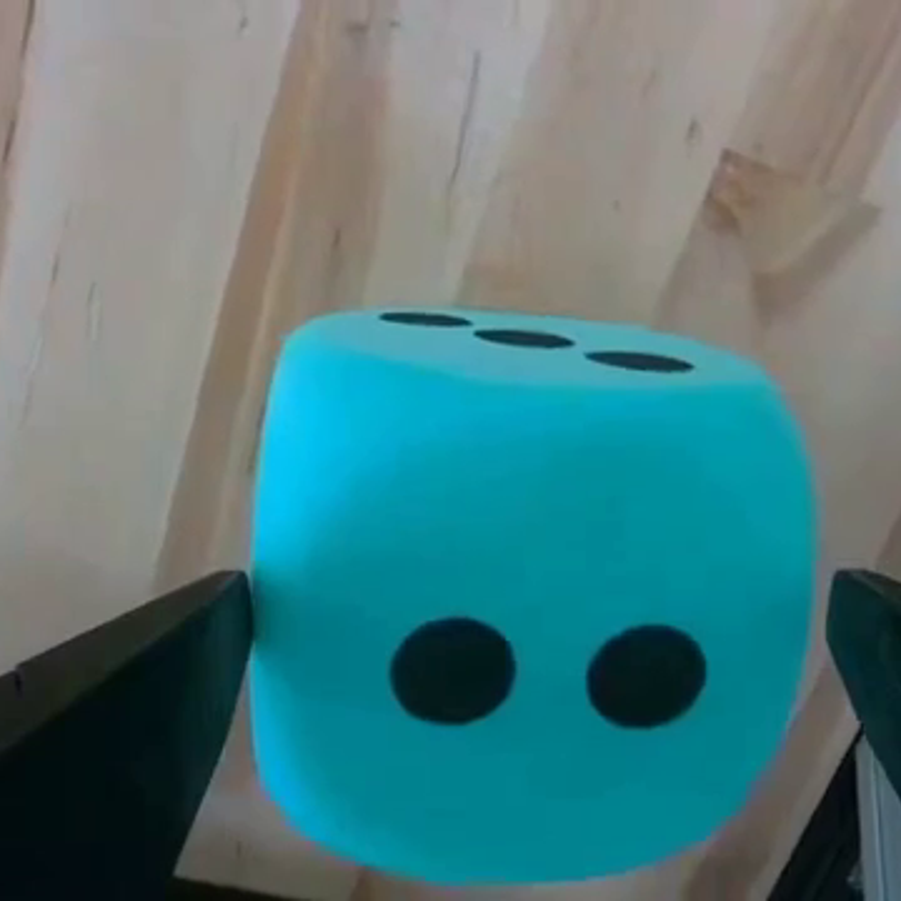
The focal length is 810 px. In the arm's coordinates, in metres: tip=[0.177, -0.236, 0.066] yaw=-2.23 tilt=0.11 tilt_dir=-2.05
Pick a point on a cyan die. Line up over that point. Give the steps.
Cyan die: pixel (534, 509)
Where the gripper would land: (547, 598)
Gap right in the picture ≈ -0.002 m
Gap up in the picture ≈ 0.015 m
Picture right, in the arm's axes = (cos(yaw), sin(yaw)) = (cos(-2.23), sin(-2.23)) = (-0.612, -0.790)
Picture up, in the arm's axes = (-sin(yaw), cos(yaw)) = (0.790, -0.612)
Move = gap right × picture right + gap up × picture up = -0.002 × (-0.612, -0.790) + 0.015 × (0.790, -0.612) = (0.013, -0.008) m
Target = tip + move = (0.177, -0.236) + (0.013, -0.008) = (0.190, -0.244) m
Distance to move = √(0.013² + (-0.008)²) = 0.015 m
Lined up before moving (within 0.02 m)? 0.015 < 0.02, so yes
